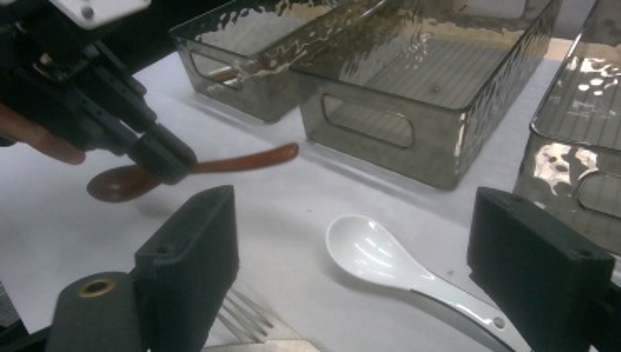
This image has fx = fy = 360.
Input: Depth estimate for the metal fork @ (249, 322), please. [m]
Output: 0.231 m
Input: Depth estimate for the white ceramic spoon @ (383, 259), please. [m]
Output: 0.234 m
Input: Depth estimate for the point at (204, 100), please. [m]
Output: 0.448 m
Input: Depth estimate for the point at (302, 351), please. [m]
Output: 0.203 m
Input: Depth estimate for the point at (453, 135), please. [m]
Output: 0.243 m
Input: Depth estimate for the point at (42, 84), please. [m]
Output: 0.212 m
